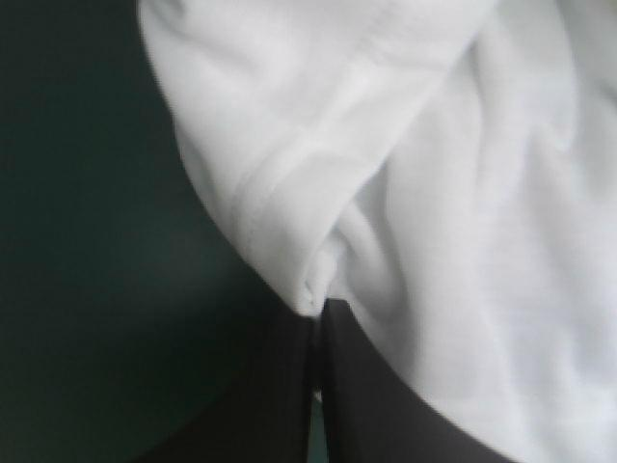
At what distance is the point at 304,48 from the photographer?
0.12 m

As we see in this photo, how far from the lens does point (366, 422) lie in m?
0.07

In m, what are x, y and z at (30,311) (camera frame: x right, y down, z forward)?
(-0.072, 0.027, 0.125)

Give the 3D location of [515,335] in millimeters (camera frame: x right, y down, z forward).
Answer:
(56, 34, 129)

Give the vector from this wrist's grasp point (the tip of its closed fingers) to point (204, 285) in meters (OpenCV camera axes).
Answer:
(-0.029, -0.012, 0.005)

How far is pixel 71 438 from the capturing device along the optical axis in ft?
0.42

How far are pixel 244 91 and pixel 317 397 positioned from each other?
0.08 m

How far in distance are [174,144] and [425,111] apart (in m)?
0.07

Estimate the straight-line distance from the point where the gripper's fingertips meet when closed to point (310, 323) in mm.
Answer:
19

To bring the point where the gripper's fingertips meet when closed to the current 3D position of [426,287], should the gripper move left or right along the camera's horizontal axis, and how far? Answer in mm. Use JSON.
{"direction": "right", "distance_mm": 29}

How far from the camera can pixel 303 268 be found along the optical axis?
110mm

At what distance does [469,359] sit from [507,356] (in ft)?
0.04

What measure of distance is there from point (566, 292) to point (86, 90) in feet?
0.45

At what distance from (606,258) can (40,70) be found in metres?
0.15

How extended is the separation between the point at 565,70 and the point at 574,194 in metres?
0.03

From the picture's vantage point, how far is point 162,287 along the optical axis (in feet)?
0.42

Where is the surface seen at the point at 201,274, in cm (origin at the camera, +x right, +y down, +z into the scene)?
(-2.8, 1.7, 12.8)

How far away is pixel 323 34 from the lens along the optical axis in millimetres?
117

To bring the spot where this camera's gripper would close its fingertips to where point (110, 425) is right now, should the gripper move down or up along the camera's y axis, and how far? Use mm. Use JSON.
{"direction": "down", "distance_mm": 26}

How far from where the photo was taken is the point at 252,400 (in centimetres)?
7.5

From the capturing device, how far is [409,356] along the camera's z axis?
12.4 cm

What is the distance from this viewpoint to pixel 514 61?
0.424ft
